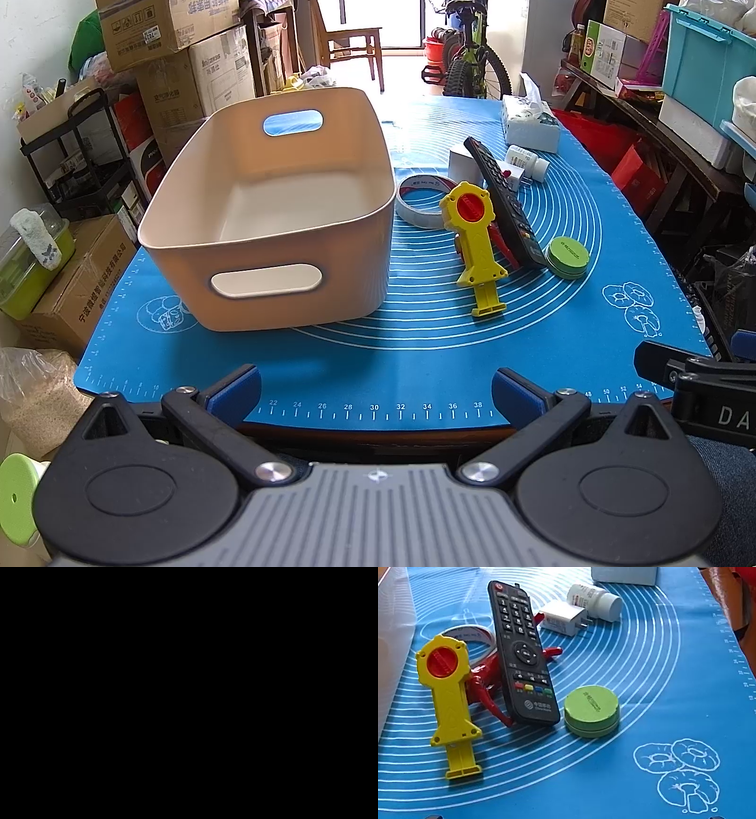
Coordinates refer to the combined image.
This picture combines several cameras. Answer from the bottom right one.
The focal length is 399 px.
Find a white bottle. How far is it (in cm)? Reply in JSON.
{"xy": [593, 601], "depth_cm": 43.5}
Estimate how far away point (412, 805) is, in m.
0.29
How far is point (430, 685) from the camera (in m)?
0.29
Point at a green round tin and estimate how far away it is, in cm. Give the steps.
Pixel: (592, 711)
Edge pixels: (563, 711), (619, 711)
Size in the image = 619 − 563 = 56 px
Real size ≈ 4.6 cm
Depth = focal length × real size / size in the image = 399 × 4.6 / 56 = 32.8 cm
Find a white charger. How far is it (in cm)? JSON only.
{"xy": [562, 617], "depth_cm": 42.4}
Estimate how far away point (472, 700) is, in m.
0.32
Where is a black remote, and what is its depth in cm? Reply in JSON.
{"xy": [522, 654], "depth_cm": 34.2}
